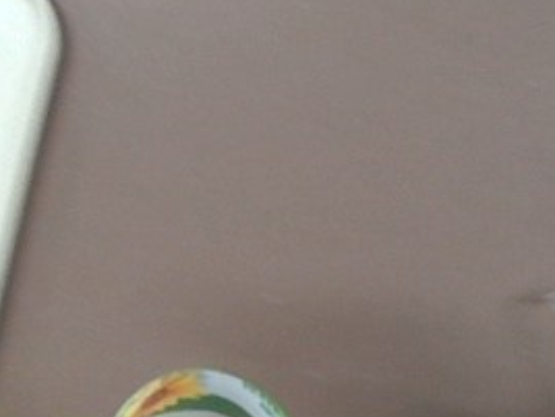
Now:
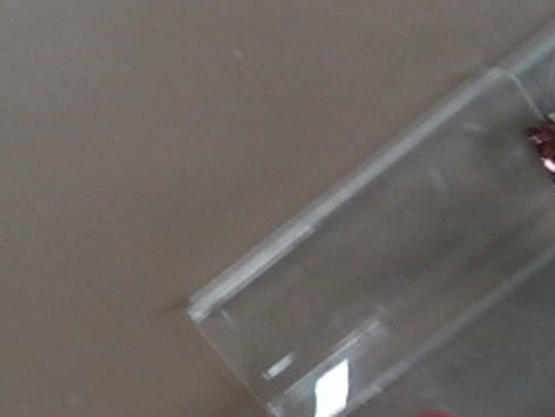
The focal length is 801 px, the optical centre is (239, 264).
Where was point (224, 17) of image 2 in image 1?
out of view
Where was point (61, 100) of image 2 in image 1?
[485, 20]
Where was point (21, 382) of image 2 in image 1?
[322, 341]
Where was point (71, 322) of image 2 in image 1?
[406, 286]
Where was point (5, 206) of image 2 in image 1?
[376, 127]
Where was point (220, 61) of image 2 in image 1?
out of view
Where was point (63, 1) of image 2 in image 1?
out of view
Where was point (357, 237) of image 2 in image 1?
out of view
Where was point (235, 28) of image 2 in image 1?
out of view
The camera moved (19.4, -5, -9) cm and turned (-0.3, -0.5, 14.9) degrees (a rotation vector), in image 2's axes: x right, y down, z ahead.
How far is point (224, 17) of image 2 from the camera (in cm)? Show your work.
Same point in image 1: out of view, so can't triangulate
Estimated depth: about 46.7 cm
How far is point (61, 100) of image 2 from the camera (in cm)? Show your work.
Same point in image 1: (485, 20)
Lens distortion: small
Without the rotation = (485, 20) rotated by (0.3, 0.5, -14.9) degrees = (421, -41)
Parallax in x = 421 - 61 = 360 px
Pixels from centre = 421 - 239 = 182 px
Depth = (focal length * move right - pixels from centre * move ahead) / parallax = (801 * 19.4 - 182 * (-9)) / 360 = (15539.4 - (-1638)) / 360 = 17177.4 / 360 = 47.7 cm
